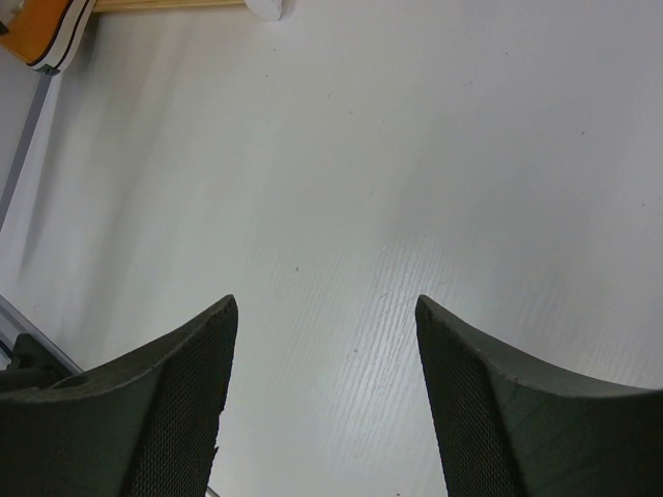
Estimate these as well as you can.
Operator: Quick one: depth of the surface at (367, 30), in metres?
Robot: around 0.337 metres
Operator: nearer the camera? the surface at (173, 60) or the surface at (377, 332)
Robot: the surface at (377, 332)
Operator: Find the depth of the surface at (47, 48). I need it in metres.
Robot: around 0.476 metres
